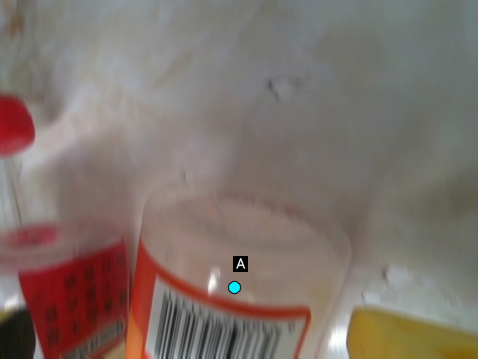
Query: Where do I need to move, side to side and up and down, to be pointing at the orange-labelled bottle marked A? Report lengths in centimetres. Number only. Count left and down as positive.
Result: -1.0, -1.8
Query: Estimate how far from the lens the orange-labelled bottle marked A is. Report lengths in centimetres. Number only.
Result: 8.0
